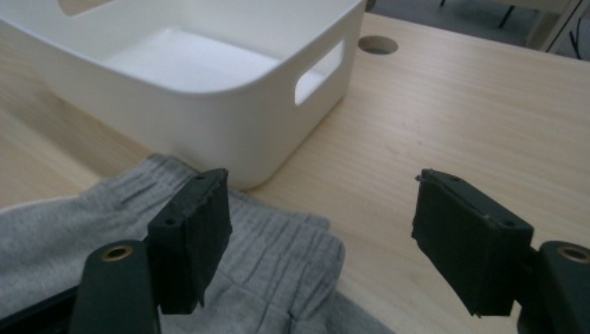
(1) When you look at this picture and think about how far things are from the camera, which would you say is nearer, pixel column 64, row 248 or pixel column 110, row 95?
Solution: pixel column 64, row 248
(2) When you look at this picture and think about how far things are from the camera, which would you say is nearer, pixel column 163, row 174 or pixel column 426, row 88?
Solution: pixel column 163, row 174
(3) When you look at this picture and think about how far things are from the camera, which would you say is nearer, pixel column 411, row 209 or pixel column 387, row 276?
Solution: pixel column 387, row 276
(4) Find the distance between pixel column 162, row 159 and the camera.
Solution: 18.4 centimetres
